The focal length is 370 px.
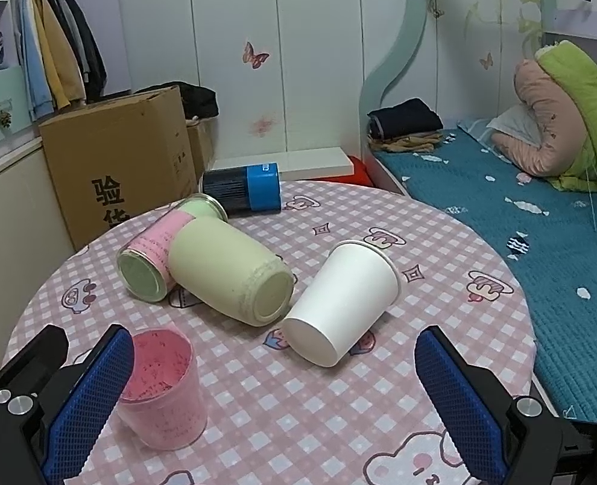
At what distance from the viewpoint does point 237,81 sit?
1.621 metres

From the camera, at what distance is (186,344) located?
0.226m

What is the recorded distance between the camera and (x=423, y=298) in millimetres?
347

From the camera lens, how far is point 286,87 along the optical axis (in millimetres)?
1660

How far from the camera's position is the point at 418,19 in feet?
4.903

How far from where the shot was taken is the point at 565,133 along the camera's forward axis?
3.584 feet

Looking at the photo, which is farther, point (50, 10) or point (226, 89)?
point (226, 89)

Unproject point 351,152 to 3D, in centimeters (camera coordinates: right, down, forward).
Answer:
(27.5, -45.3, 185.1)

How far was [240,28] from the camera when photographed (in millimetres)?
1495

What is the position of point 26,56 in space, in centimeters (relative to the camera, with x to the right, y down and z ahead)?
(-95.4, -65.7, 93.7)

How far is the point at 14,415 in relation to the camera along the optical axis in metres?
0.063

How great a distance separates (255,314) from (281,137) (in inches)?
62.50

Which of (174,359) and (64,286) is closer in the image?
(174,359)

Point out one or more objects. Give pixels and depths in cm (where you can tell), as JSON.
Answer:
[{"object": "pink cup", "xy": [164, 388]}, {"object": "cream cup", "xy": [230, 279], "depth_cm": 30.2}, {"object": "white cup", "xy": [342, 303], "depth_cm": 27.2}]

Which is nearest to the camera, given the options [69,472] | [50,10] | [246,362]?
[69,472]

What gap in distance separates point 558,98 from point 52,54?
1.932 meters

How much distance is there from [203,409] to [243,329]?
0.106m

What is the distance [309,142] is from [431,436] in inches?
67.32
